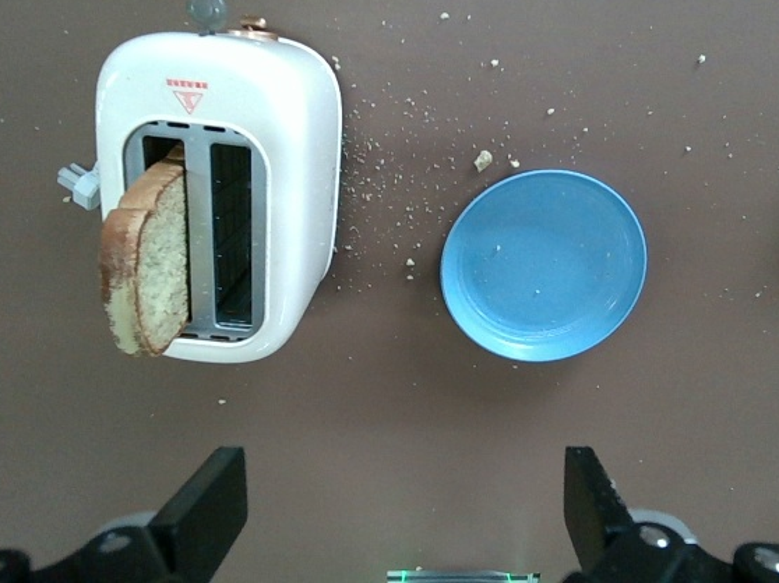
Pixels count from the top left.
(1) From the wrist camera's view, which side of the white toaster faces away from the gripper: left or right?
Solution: left
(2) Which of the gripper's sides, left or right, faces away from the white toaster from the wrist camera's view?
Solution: right
